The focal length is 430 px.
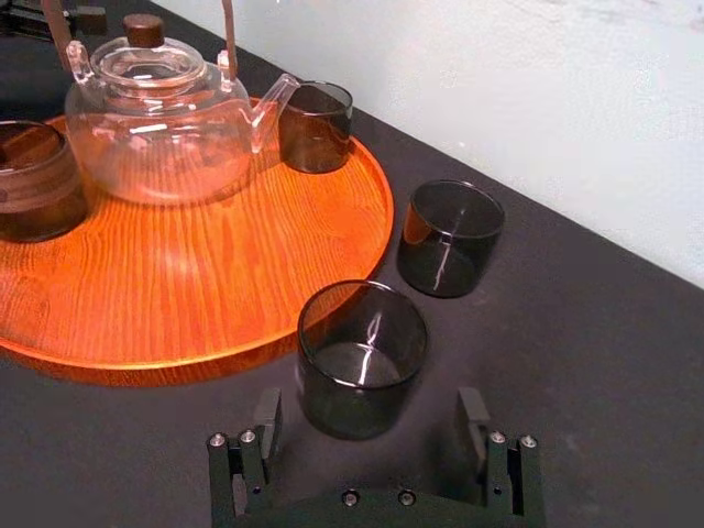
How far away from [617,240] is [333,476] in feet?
1.085

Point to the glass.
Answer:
(361,352)

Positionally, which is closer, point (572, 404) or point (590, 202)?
point (572, 404)

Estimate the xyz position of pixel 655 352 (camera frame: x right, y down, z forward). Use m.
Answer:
(0.204, 0.056, 0.292)

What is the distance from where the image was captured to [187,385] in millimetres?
241

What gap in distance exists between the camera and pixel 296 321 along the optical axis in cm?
27.6

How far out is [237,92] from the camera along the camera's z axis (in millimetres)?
339

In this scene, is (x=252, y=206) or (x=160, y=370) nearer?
(x=160, y=370)

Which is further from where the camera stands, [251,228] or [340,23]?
[340,23]

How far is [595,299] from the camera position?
1.062ft

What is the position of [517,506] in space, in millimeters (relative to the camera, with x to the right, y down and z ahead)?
(52, 75, 137)

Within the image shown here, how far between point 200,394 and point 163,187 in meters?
0.167

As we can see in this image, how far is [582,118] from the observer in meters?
0.363

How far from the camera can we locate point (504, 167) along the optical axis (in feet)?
1.426

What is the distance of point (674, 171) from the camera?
13.18 inches

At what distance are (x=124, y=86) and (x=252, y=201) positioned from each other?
4.72 inches

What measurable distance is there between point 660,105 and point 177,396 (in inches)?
15.31

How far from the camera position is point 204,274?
29.8cm
